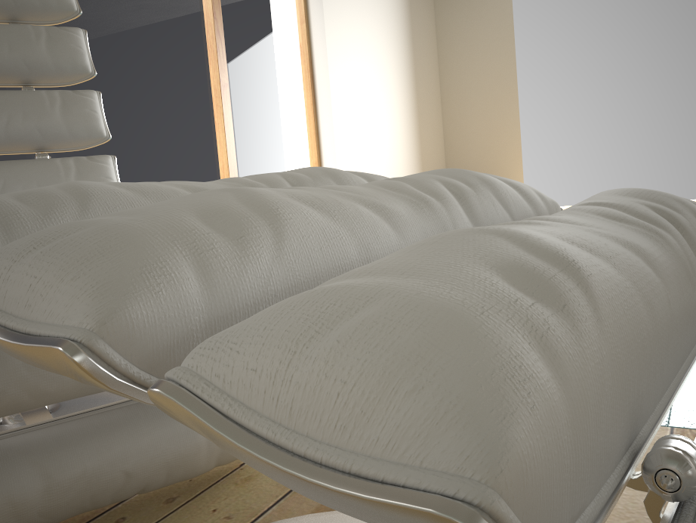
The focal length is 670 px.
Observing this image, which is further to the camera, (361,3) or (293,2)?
(361,3)

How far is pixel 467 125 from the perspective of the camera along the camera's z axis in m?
6.26

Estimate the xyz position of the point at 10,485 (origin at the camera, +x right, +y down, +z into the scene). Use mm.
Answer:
(-397, 263, 800)

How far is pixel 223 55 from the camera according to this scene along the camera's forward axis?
12.3ft

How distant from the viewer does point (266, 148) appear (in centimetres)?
413

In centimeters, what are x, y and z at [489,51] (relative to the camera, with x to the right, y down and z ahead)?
(130, -192, 605)

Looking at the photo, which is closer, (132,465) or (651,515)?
(651,515)

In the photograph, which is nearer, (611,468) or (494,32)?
(611,468)

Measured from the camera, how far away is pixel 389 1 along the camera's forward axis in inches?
212

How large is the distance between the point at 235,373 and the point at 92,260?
0.34 feet

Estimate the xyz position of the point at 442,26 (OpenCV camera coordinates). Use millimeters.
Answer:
(893, -2216, 6221)

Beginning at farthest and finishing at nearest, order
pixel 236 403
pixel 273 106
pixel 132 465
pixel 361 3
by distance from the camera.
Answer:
1. pixel 361 3
2. pixel 273 106
3. pixel 132 465
4. pixel 236 403

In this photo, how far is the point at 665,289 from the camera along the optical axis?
0.35 m

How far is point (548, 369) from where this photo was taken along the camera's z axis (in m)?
0.21

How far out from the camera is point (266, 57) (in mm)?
4144

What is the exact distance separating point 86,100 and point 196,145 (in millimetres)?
2162

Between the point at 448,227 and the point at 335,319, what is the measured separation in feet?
0.95

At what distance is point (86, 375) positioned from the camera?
0.25 metres

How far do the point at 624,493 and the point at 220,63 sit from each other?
337 centimetres

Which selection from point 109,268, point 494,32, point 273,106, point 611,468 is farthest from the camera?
point 494,32

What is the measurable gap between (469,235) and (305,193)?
0.14 meters

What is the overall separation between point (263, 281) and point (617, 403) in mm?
166

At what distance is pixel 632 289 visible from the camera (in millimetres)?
303
